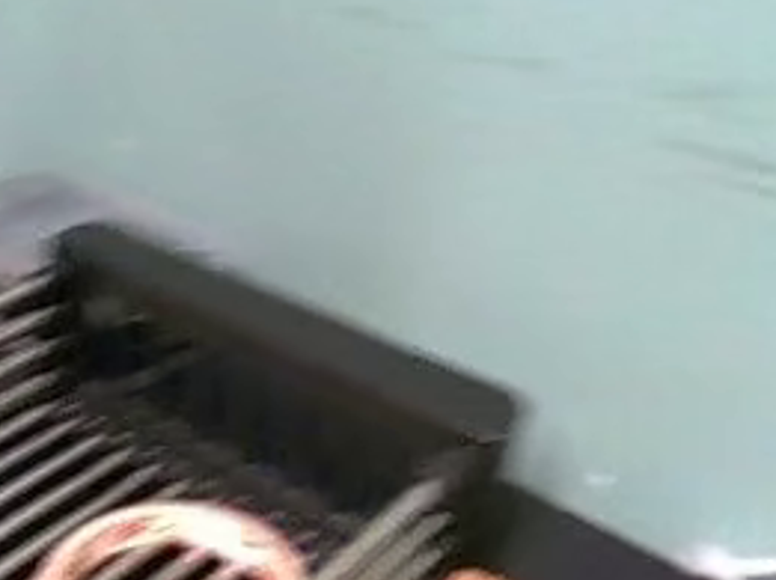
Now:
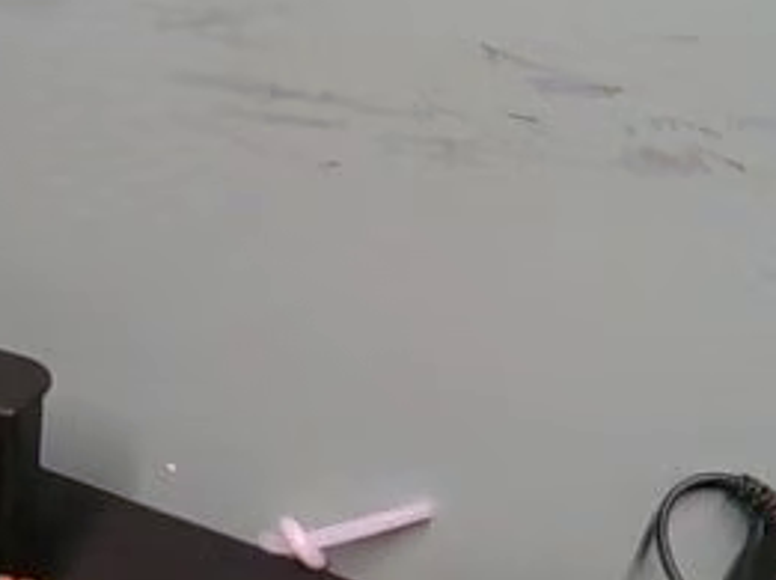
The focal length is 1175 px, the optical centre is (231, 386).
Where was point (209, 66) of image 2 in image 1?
[696, 136]
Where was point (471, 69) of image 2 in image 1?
out of view
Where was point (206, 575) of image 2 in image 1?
out of view
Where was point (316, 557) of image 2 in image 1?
out of view
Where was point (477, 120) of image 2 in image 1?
out of view
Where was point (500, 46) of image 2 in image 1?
out of view
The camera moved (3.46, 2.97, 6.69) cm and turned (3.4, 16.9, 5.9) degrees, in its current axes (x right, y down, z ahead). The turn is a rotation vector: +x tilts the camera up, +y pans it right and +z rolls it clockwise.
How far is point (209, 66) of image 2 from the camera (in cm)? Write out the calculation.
Match in image 1: (696, 136)
Lens distortion: small
Without the rotation = (696, 136) rotated by (-3.4, -16.9, -5.9) degrees = (303, 196)
Shift in y = 196 - 66 = 130 px
Pixels from centre = 196 - 386 = -190 px
Depth = (focal length * move down - pixels from centre * move ahead) / shift = (1175 * 2.97 - (-190) * 6.69) / 130 = (3489.75 - (-1271.1)) / 130 = 4760.85 / 130 = 36.6 cm
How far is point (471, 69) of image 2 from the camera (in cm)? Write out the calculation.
Match in image 1: out of view, so can't triangulate
Estimated depth ≈ 33.3 cm
